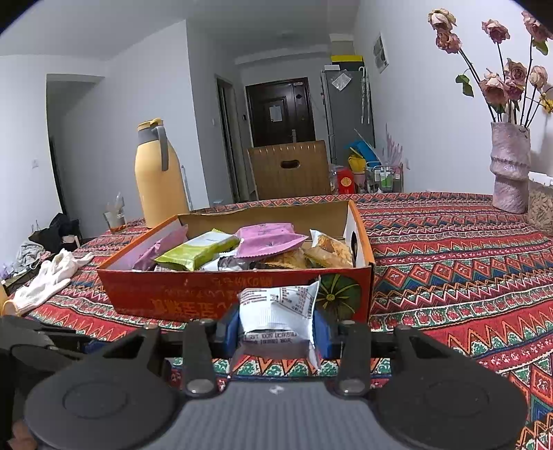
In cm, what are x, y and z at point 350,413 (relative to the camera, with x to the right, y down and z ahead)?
(1.6, 3.5, 4.6)

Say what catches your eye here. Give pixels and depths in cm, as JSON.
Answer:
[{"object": "white packet", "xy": [280, 307], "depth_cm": 12.4}, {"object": "yellow thermos", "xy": [157, 176], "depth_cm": 62.3}, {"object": "orange cardboard box", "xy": [172, 291], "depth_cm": 25.2}, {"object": "chair", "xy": [290, 170], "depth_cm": 122.3}]

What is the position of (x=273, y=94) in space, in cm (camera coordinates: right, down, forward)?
(-7.6, -290.4, 419.9)

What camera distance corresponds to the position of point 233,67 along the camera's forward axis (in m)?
3.65

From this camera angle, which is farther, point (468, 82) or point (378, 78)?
point (378, 78)

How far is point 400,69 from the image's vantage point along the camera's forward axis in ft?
4.49

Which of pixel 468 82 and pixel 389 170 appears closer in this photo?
pixel 468 82

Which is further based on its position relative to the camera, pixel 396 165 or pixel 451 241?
pixel 396 165

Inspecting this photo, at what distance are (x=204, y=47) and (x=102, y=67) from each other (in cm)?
146.3

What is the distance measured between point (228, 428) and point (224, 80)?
13.927ft

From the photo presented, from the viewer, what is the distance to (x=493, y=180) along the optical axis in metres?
0.68

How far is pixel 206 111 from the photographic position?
9.106 ft

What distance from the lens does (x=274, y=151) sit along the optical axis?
1221mm

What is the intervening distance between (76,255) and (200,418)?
30.39 inches

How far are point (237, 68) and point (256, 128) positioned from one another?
1.27 metres

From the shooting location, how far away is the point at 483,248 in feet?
1.07

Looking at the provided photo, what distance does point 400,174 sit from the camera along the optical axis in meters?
1.88

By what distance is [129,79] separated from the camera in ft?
7.55
